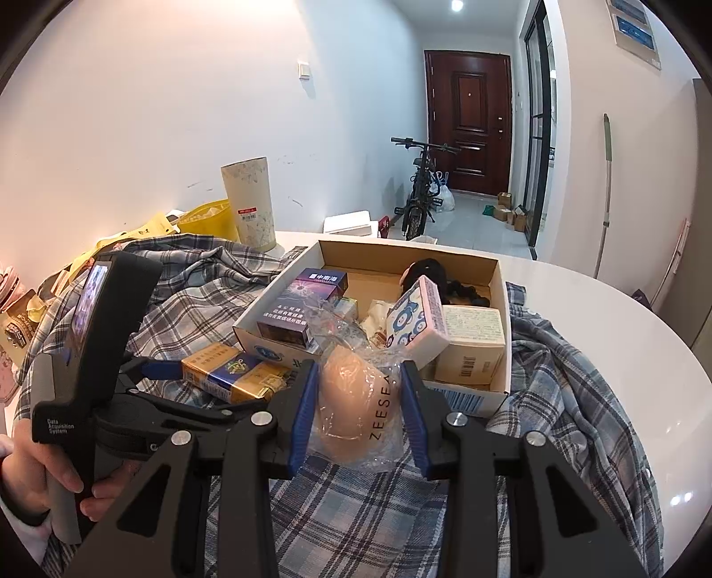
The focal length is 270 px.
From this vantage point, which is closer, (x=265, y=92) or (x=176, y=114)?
(x=176, y=114)

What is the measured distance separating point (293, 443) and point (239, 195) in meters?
0.434

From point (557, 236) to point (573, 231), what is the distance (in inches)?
3.91

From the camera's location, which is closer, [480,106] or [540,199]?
[540,199]

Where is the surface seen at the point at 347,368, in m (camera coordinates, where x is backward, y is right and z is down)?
(-0.104, -0.003, 0.028)

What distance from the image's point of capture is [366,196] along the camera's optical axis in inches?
75.87

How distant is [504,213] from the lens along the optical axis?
2573 mm

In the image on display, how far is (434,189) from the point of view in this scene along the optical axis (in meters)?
2.506

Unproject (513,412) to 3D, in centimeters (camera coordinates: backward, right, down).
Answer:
(-16.1, 11.4, 8.3)

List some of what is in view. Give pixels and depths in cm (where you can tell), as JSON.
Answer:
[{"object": "clear bag", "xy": [356, 400]}, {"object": "white carton", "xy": [471, 347], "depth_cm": 18.6}]

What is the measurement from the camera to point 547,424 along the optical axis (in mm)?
145

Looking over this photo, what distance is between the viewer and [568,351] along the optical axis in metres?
0.192

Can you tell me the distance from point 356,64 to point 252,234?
1.689 metres

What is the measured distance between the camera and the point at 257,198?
415 millimetres

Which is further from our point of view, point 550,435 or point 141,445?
point 550,435

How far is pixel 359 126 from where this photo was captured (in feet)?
5.202

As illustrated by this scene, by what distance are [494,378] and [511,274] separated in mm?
237

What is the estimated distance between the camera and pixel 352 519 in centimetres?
13.2
